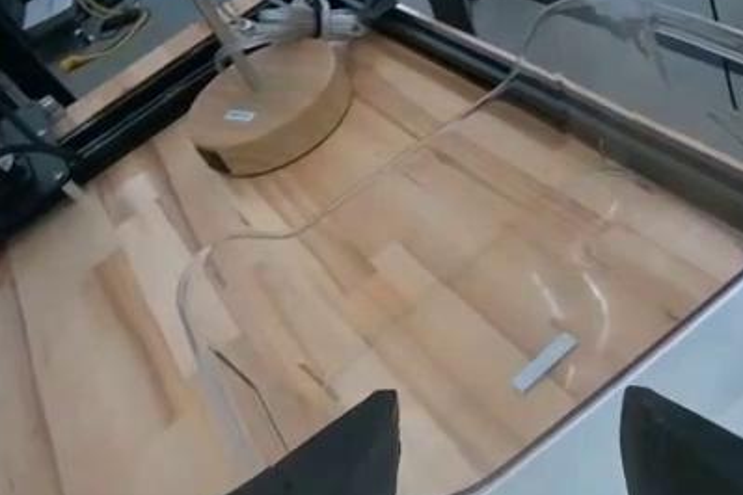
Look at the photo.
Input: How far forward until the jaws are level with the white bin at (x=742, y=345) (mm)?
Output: 121
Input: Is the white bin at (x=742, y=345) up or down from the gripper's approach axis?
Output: down
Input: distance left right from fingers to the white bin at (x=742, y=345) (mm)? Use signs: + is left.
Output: -101
